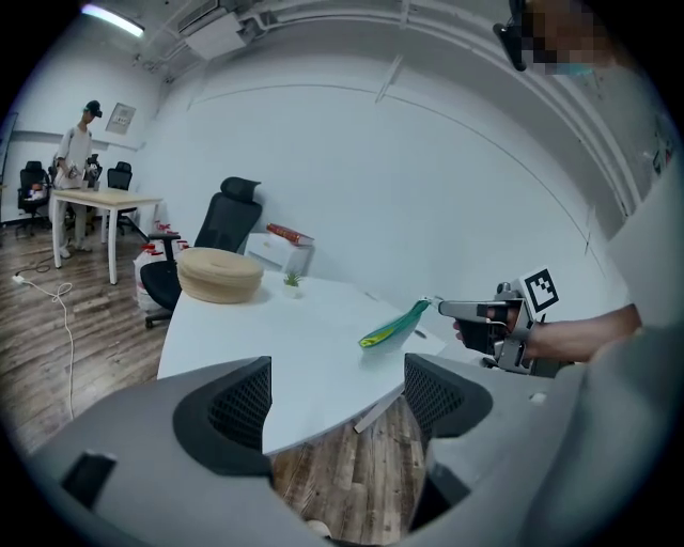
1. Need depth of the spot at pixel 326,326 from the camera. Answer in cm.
45.7 cm
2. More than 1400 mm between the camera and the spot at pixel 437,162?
no
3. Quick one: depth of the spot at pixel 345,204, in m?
1.056 m
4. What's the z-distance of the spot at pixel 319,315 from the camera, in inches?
19.5 in
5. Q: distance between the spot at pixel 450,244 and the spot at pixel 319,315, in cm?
100.1 cm
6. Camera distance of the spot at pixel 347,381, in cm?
28.9 cm
